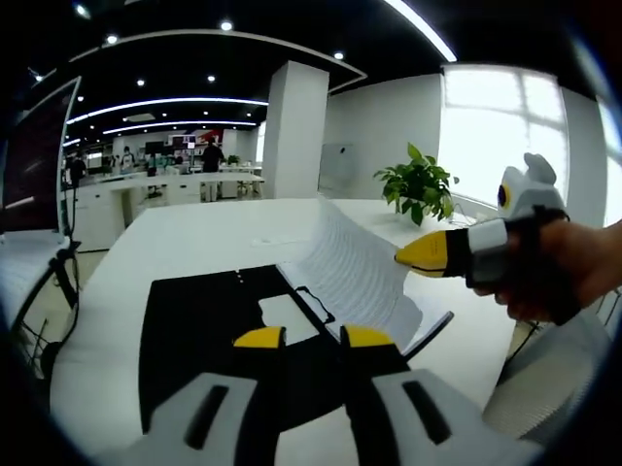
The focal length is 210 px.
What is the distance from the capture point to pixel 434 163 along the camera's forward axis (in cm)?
84.9

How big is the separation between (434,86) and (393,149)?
120.5 cm

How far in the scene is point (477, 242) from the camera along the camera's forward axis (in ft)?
0.362

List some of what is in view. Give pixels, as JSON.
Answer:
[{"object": "lifted page", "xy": [350, 261]}]

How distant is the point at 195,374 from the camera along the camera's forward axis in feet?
0.539

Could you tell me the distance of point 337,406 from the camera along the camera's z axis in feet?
0.512

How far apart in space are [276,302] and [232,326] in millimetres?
87

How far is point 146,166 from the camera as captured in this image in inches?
149.17

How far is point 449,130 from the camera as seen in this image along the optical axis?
75.67 inches

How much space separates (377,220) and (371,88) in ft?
10.480

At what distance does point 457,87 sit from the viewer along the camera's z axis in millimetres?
1629

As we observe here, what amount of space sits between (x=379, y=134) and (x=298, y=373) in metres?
3.317

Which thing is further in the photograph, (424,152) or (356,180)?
(356,180)

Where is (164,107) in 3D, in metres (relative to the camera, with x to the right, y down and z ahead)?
(-4.194, -3.555, 3.789)

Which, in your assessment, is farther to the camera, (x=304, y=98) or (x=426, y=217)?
(x=304, y=98)

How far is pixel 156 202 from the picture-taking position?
11.401ft

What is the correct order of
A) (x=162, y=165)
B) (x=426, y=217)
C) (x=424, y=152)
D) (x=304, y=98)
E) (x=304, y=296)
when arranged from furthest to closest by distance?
(x=162, y=165) → (x=304, y=98) → (x=424, y=152) → (x=426, y=217) → (x=304, y=296)

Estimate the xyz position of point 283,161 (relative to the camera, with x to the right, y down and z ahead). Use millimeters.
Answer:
(-421, -1004, 2737)
